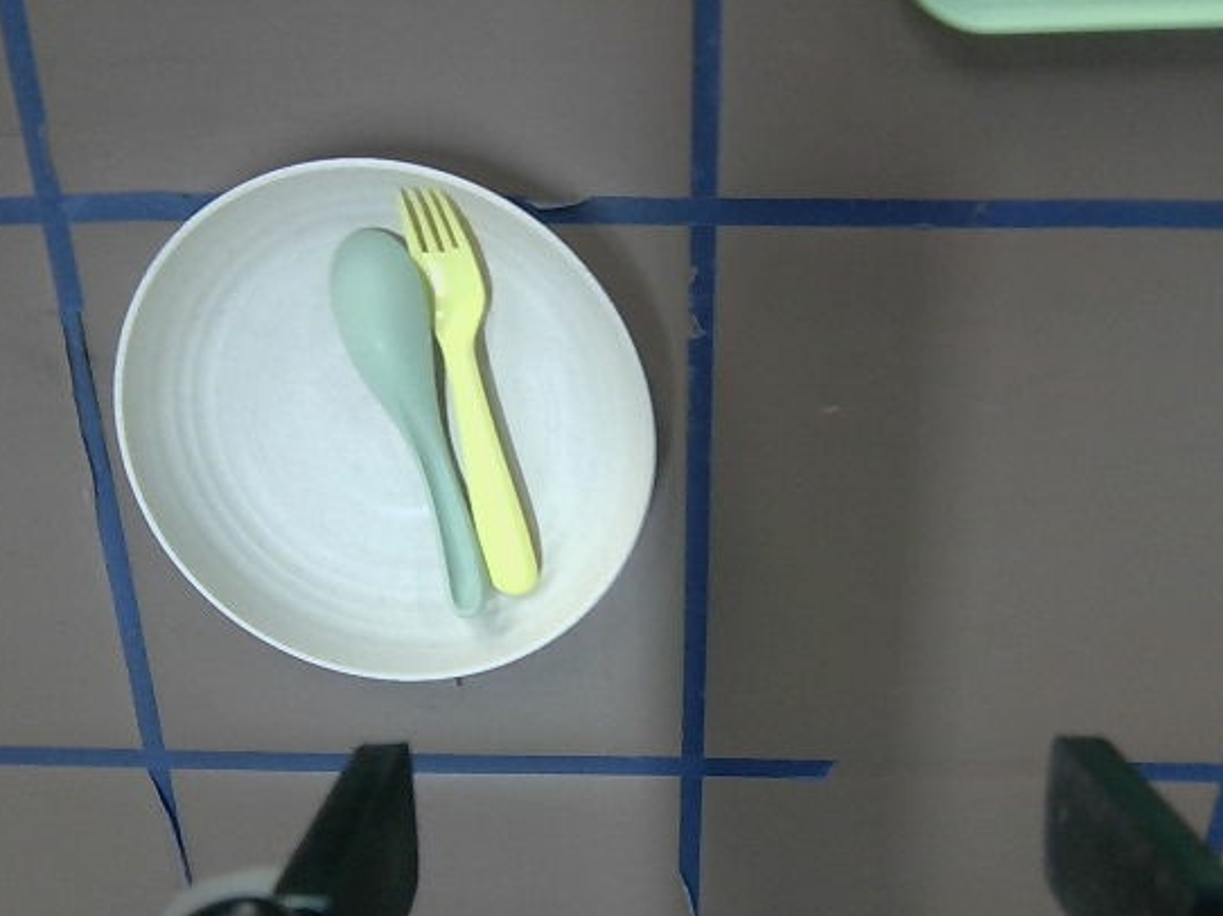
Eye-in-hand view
Give me the width of the plate near [280, 488], please.
197 millimeters.
Guess how far the plate near [280, 488] is from the lens.
421 millimeters.
